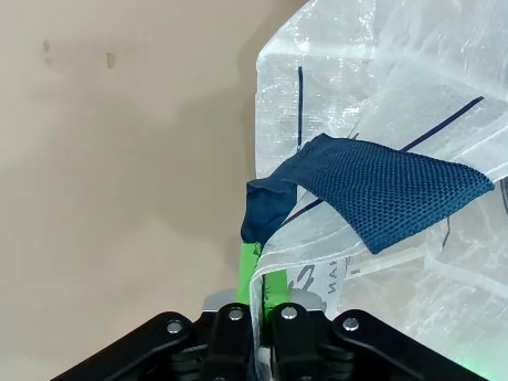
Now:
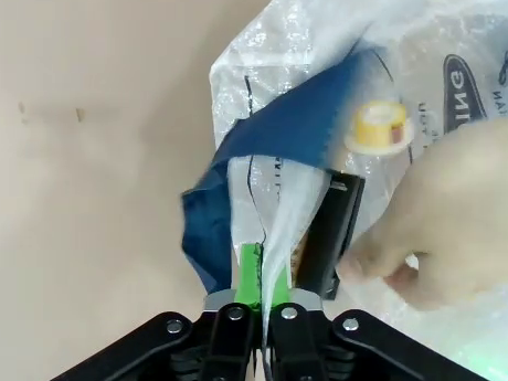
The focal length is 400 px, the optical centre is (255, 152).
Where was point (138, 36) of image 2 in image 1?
out of view
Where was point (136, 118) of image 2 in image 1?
[169, 68]
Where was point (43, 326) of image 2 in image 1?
[39, 278]
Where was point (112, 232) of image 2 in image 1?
[126, 187]
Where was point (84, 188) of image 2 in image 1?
[103, 136]
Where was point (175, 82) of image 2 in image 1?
[217, 35]
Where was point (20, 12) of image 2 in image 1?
out of view
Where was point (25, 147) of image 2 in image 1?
[44, 84]
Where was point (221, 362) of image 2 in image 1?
on the gripper
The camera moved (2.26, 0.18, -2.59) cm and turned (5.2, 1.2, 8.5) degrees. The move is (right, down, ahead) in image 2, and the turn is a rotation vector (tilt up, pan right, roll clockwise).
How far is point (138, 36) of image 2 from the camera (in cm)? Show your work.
Match in image 1: out of view, so can't triangulate
Depth ≈ 34.9 cm
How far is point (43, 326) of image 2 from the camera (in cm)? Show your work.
Match in image 1: (39, 278)
Lens distortion: too large to triangulate
Depth ≈ 31.0 cm
